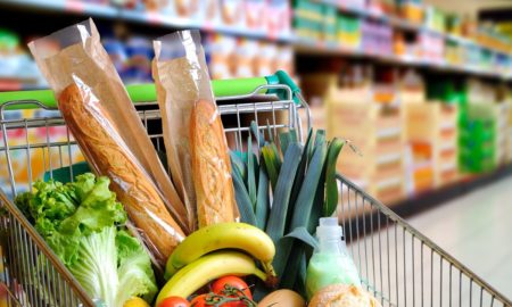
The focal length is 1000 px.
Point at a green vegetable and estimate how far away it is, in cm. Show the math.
Position in the image: (288, 196)
Edge pixels: (286, 287), (290, 130)
Size in the image = sqrt((290 - 286)^2 + (287 - 130)^2) = 157 px
Physical size: about 28.6 cm
Distance = focal length * physical size / size in the image = 1000 * 28.6 / 157 = 182.2 cm
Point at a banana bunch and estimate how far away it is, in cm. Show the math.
Position in the image: (217, 258)
Edge pixels: (165, 274), (271, 241)
Size in the image = sqrt((271 - 165)^2 + (274 - 241)^2) = 111 px
Physical size: about 18.4 cm
Distance = focal length * physical size / size in the image = 1000 * 18.4 / 111 = 165.8 cm
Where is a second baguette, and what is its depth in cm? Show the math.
Position in the image: (120, 171)
Edge pixels: (65, 89), (172, 250)
Size in the image = sqrt((172 - 65)^2 + (250 - 89)^2) = 193 px
Physical size: about 33.6 cm
Distance = focal length * physical size / size in the image = 1000 * 33.6 / 193 = 174.1 cm
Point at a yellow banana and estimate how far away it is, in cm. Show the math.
Position in the image: (223, 241)
Edge pixels: (173, 251), (271, 240)
Size in the image = sqrt((271 - 173)^2 + (251 - 240)^2) = 99 px
Physical size: about 16.4 cm
Distance = focal length * physical size / size in the image = 1000 * 16.4 / 99 = 165.7 cm
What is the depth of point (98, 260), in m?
1.58
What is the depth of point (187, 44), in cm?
188.1
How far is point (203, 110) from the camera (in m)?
1.82
